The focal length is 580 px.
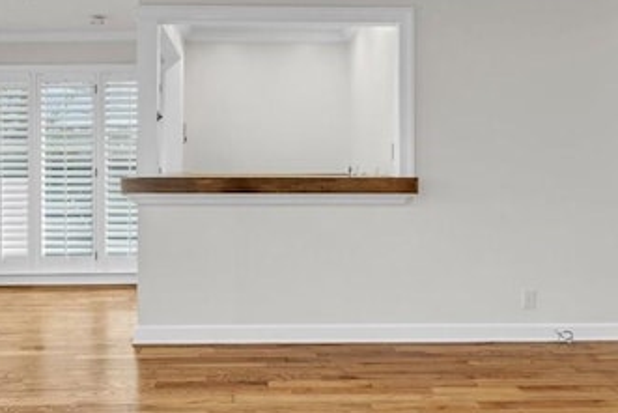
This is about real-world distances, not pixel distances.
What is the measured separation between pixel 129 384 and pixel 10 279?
3.11 m

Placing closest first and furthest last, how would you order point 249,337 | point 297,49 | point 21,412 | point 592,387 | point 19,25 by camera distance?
point 21,412 → point 592,387 → point 249,337 → point 19,25 → point 297,49

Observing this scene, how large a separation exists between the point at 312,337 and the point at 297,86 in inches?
117

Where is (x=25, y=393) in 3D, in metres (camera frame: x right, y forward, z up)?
(-1.47, 2.94, -0.96)

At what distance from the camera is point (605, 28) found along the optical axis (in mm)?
3921

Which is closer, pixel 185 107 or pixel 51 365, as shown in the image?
pixel 51 365

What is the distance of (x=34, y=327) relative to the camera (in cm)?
413

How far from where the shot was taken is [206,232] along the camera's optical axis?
3.74 metres

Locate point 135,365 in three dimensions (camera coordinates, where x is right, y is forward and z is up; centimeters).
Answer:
(-102, 337, -92)

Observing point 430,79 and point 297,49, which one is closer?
point 430,79

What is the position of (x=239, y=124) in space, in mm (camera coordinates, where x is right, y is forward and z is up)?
(-730, 5939, 860)

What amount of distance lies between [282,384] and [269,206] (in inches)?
44.7

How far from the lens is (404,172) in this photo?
12.6 ft

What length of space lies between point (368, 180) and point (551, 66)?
1434mm

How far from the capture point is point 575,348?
12.7 ft

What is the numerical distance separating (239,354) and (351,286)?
84 cm

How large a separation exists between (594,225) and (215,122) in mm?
3564

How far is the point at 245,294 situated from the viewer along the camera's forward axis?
3.80 meters

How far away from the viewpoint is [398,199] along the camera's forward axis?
12.5 ft

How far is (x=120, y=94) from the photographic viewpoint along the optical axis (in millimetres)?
5490

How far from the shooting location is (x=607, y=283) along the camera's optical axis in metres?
4.03

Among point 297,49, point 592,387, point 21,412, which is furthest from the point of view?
point 297,49
